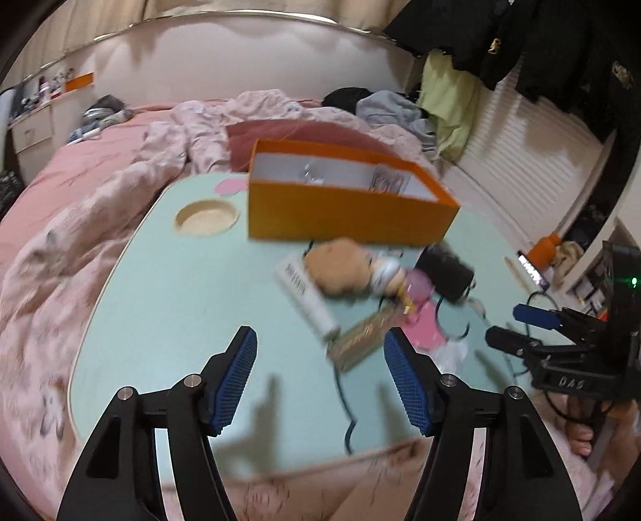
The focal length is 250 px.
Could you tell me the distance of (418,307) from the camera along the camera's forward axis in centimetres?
21.6

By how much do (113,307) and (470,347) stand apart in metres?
0.319

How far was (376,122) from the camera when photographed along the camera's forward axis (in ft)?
3.311

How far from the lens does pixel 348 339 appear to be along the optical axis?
0.161 metres

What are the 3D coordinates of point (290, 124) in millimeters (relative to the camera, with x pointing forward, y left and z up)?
(377, 50, 252)

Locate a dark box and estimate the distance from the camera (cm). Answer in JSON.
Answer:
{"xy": [444, 272], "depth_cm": 21.7}

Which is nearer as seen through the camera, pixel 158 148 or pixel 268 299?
pixel 268 299

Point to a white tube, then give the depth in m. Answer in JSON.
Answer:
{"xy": [306, 298], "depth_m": 0.184}

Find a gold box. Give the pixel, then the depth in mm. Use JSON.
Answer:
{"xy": [361, 340], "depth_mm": 163}

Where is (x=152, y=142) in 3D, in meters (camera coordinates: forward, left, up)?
(0.438, 0.403, 0.306)

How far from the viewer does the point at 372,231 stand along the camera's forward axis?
25.9 centimetres

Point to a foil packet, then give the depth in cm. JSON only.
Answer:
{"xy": [387, 182], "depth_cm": 31.4}

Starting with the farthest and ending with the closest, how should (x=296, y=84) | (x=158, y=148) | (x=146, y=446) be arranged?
(x=296, y=84), (x=158, y=148), (x=146, y=446)

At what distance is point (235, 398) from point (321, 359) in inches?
3.66

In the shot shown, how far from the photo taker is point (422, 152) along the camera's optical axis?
93.6cm

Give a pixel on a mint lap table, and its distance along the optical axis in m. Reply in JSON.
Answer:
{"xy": [180, 305], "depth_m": 0.172}

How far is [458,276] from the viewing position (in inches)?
8.21

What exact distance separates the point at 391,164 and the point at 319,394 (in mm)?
313

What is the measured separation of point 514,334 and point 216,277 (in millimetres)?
249

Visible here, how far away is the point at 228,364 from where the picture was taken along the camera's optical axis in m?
0.082

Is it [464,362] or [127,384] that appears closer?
[127,384]

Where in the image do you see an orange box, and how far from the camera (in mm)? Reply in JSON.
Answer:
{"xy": [343, 215], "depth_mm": 237}

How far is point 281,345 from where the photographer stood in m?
0.168
